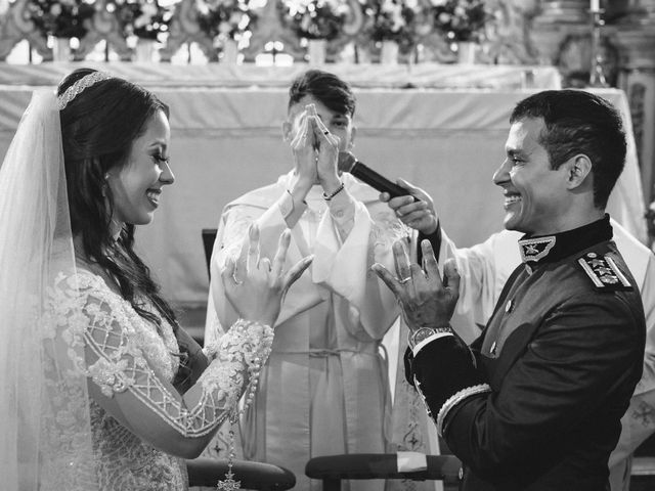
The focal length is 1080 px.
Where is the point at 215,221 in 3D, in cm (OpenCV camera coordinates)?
(-61, -13, 584)

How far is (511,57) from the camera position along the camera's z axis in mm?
8234

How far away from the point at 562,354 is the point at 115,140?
1.19m

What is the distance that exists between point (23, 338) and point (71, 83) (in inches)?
25.9

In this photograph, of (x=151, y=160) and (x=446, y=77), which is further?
(x=446, y=77)

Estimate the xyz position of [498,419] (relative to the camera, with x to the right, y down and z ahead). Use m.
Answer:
(0.38, 0.39, 2.39)

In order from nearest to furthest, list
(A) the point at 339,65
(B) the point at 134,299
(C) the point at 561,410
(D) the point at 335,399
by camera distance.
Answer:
(C) the point at 561,410, (B) the point at 134,299, (D) the point at 335,399, (A) the point at 339,65

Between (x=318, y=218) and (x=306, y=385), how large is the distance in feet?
2.19

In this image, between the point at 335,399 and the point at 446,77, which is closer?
the point at 335,399

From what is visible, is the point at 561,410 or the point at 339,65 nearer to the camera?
the point at 561,410

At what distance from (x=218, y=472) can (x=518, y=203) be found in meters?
1.25

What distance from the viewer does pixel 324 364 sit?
13.5ft

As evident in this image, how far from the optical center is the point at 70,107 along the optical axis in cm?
268

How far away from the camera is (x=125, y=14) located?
300 inches

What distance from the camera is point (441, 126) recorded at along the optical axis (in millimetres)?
6004

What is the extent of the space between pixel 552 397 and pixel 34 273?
125 centimetres

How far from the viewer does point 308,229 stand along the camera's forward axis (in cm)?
424

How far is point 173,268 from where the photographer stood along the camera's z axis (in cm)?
577

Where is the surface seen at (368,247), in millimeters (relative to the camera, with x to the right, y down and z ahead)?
(152, 6, 3961)

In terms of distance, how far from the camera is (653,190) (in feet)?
26.3

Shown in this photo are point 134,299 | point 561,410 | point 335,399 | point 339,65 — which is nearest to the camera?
point 561,410

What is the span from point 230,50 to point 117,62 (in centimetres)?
81

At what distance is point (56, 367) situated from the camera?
99.3 inches
